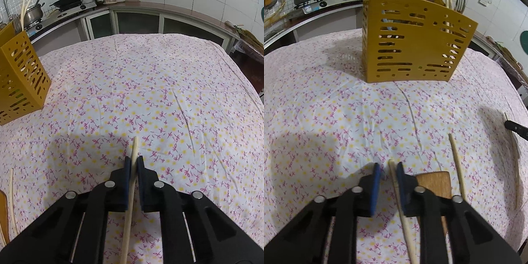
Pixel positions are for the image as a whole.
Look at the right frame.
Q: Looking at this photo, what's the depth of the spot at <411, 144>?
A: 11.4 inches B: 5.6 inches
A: B
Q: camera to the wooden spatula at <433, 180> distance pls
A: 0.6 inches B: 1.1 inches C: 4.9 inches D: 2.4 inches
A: C
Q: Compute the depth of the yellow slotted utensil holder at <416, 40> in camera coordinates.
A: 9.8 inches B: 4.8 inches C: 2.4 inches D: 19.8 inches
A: B
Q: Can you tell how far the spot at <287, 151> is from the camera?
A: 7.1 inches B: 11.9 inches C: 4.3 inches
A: C
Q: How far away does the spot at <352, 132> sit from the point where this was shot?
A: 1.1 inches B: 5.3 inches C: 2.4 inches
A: B
